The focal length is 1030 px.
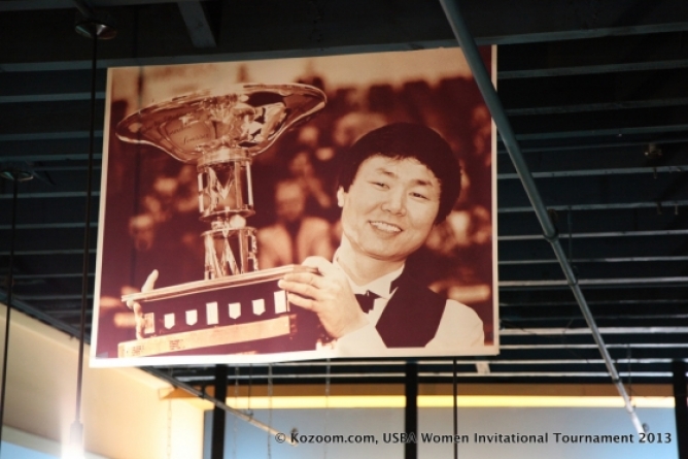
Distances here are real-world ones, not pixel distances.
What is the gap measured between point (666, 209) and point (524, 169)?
12.2 ft

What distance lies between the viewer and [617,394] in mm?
14500

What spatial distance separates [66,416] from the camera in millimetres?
11656

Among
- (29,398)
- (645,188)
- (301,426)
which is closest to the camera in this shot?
(645,188)

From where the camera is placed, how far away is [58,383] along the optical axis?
456 inches

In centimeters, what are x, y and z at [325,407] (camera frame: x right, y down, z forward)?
(-27, 271, 1570)

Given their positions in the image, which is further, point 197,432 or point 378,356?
point 197,432

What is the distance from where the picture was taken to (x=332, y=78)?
4719 millimetres

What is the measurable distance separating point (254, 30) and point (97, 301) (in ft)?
4.74

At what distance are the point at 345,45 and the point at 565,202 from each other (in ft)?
9.69

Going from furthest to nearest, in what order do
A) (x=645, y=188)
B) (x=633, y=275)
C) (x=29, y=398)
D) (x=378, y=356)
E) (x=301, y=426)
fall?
(x=301, y=426) → (x=29, y=398) → (x=633, y=275) → (x=645, y=188) → (x=378, y=356)

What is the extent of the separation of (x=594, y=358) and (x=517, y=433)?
9.49ft

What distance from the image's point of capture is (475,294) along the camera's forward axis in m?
4.37

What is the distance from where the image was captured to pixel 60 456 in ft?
36.9

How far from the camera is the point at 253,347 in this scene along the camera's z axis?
14.7 feet

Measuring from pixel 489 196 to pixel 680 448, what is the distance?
9.30 metres

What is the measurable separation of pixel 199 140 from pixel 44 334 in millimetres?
7155

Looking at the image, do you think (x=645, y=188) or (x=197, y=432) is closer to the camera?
(x=645, y=188)

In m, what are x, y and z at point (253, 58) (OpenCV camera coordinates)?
(-0.42, -0.80, 4.82)

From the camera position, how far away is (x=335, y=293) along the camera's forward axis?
450cm

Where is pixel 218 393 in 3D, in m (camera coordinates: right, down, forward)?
(-1.60, 2.09, 13.21)

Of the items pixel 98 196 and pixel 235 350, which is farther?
pixel 98 196

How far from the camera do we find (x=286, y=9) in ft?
15.8
